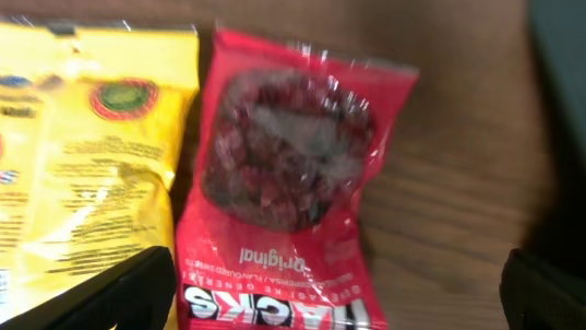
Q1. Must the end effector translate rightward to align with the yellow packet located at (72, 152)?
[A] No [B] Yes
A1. [A]

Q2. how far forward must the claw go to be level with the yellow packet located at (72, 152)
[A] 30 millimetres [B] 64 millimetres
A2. [B]

